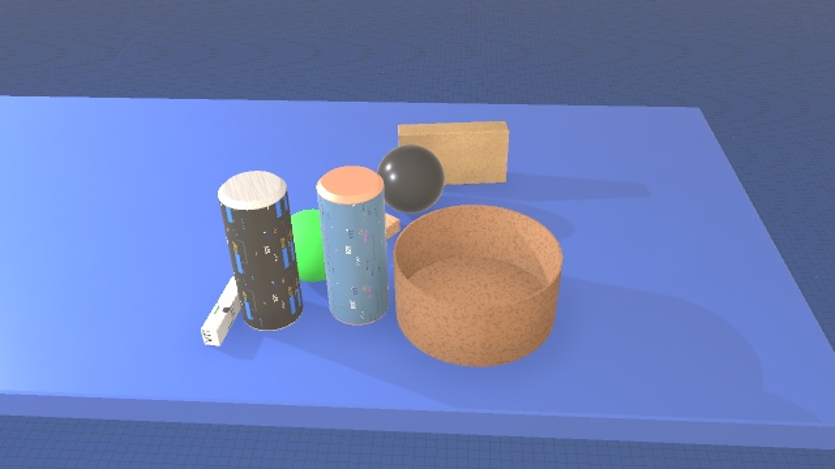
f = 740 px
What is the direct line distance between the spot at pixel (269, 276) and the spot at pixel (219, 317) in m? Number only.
0.07
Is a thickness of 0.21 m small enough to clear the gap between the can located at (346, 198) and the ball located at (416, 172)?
No
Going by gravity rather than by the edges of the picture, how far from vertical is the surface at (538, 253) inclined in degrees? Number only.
0
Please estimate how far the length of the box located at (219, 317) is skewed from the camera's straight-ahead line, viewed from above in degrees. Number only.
11
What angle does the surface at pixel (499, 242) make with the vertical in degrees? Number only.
0
